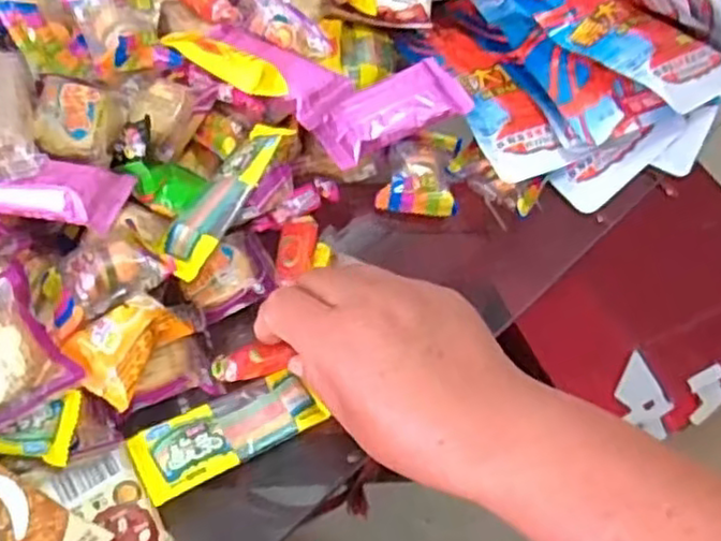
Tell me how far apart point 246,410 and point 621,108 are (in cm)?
28.8

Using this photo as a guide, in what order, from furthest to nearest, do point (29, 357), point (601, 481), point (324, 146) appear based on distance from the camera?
1. point (324, 146)
2. point (29, 357)
3. point (601, 481)

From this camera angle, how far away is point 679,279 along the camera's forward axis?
2.985 feet

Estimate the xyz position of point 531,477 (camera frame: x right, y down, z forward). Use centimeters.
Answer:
(7.0, 8.5, 30.2)

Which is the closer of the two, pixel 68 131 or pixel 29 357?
pixel 29 357

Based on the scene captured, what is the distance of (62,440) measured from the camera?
340 millimetres

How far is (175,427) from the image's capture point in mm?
363

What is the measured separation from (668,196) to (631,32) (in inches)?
22.00

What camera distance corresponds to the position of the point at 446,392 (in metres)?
0.316

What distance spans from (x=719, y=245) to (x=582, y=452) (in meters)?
0.741

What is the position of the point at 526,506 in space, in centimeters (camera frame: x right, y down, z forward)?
(6.9, 9.7, 30.5)

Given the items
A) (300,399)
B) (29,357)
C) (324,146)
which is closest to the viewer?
(29,357)

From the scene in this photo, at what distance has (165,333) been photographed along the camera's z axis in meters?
0.362

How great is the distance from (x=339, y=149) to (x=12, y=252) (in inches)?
7.34

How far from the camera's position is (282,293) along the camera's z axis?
0.353 meters

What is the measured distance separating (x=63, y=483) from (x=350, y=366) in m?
0.147

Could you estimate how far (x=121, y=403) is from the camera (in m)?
0.349

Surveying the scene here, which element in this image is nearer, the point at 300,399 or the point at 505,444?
the point at 505,444

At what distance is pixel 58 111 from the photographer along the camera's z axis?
38.4 centimetres

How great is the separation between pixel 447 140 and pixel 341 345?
20.0 cm

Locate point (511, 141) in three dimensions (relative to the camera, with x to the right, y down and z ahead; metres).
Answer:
(0.093, -0.080, 0.455)

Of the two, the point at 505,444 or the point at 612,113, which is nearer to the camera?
the point at 505,444

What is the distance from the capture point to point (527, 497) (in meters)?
0.304
